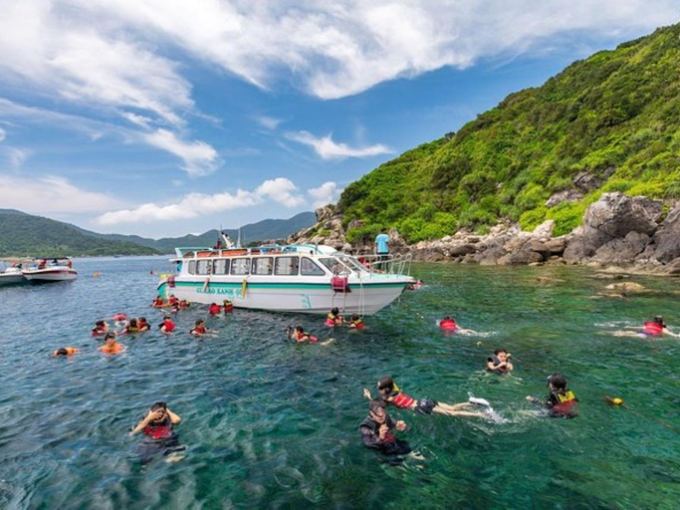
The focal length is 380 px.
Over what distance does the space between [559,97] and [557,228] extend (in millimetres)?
46197

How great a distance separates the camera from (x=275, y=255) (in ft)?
67.5

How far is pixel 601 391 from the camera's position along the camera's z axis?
9886mm

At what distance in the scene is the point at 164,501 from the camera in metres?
6.05

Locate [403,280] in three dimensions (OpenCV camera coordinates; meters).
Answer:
(2.88, 1.16, 17.31)

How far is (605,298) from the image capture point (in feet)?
73.0

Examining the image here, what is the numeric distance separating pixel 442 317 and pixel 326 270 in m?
6.60

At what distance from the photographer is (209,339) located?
54.4ft

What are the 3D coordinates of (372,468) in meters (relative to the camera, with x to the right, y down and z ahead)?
(0.58, 3.84, 6.79)

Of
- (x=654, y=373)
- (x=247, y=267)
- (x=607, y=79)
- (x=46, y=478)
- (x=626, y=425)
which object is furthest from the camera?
(x=607, y=79)

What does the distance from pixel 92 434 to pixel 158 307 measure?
1954 cm

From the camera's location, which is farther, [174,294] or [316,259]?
[174,294]

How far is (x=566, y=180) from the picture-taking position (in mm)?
53864

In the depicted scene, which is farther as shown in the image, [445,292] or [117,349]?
[445,292]

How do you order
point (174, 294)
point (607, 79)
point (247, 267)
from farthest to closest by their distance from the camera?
point (607, 79)
point (174, 294)
point (247, 267)

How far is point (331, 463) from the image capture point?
6.97 metres

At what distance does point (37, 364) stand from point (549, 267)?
41.4 meters

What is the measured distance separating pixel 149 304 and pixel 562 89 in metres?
89.3

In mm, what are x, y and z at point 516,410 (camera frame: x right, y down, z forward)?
(4079, 3624, 8924)

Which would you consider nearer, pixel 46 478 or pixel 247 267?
pixel 46 478

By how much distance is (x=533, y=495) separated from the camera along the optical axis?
237 inches

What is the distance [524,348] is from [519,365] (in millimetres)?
2019

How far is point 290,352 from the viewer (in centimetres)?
1420
